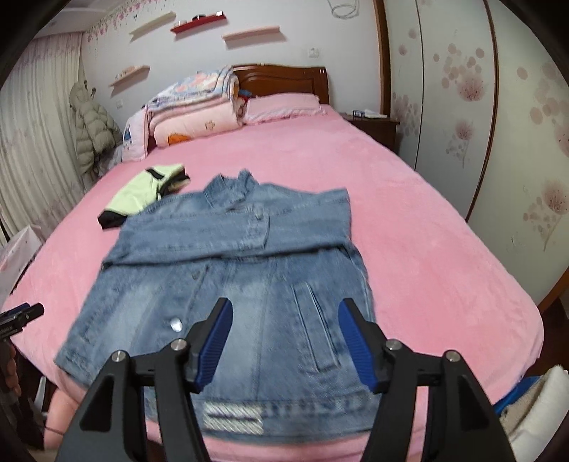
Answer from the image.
If I drew a straight line from the surface at column 207, row 92 to the surface at column 329, row 144, how long would it be? No need to be exact.
The actual distance between the surface at column 207, row 92 and the surface at column 329, row 144 is close to 37 inches.
Depth-wise, the surface at column 120, row 197 or the surface at column 329, row 144: which comes first?
Between the surface at column 120, row 197 and the surface at column 329, row 144, the one that comes first in depth is the surface at column 120, row 197.
Is the surface at column 142, row 101 nearer than 32 inches to the camera or not?
no
I want to know how far the surface at column 223, row 424 is from the camera. No need to be exact.
Judging by eye, the surface at column 223, row 424 is 7 inches from the camera.
The surface at column 169, row 230 farther than the surface at column 136, row 273 by? No need to be exact.
Subtracting the depth of the surface at column 136, row 273 from that of the surface at column 169, row 230 gives 4 inches.
Estimate depth: the surface at column 207, row 92. No need to be exact.
Relative to the camera, the surface at column 207, row 92 sits at a depth of 43 inches.
